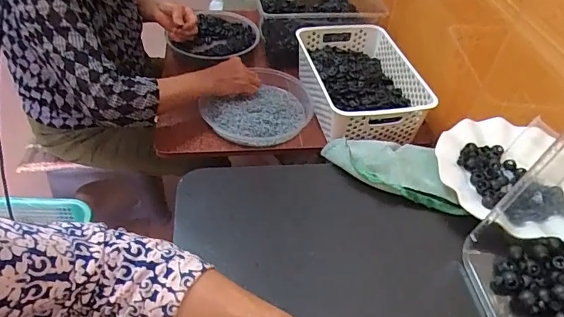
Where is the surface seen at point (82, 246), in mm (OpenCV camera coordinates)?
(-161, 71, 345)

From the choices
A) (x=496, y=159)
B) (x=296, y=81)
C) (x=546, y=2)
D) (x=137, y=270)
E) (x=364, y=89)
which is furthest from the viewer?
(x=296, y=81)

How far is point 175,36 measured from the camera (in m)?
1.098

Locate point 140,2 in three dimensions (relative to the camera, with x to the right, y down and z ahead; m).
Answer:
(-0.375, -0.413, 1.135)

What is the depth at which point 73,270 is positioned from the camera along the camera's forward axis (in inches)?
13.02

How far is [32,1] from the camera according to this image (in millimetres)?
751

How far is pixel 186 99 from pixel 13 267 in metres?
0.646

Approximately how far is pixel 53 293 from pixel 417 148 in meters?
0.431

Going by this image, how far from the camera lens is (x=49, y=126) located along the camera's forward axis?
3.354 ft

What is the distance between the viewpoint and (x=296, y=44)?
1.072m

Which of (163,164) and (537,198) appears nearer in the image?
(537,198)

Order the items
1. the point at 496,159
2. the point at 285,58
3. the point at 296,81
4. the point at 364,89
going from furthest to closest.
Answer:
the point at 285,58, the point at 296,81, the point at 364,89, the point at 496,159

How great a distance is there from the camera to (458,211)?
0.479m

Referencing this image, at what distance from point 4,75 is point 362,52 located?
835 mm

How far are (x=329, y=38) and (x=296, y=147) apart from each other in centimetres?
33.6

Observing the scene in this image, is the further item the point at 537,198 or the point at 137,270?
the point at 537,198

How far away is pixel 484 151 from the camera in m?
0.543

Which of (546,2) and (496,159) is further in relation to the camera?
(546,2)

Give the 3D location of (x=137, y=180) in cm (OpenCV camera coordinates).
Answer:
(-40.2, 6.2, 119.3)

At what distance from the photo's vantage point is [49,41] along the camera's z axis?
0.758 m

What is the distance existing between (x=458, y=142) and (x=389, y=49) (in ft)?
1.666

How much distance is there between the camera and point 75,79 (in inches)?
29.74

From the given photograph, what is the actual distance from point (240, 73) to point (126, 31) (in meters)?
0.301
